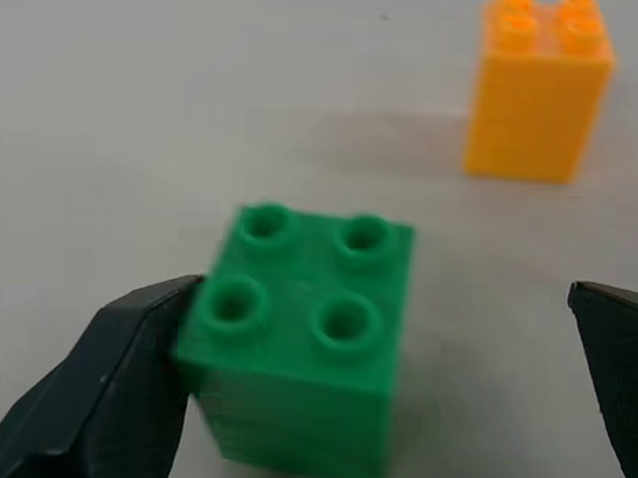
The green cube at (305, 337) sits 7.9 cm from the camera.
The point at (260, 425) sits 8.9 cm from the camera.
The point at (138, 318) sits 7.3 cm from the camera.
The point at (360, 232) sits 8.9 cm from the camera.
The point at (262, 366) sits 7.7 cm from the camera.
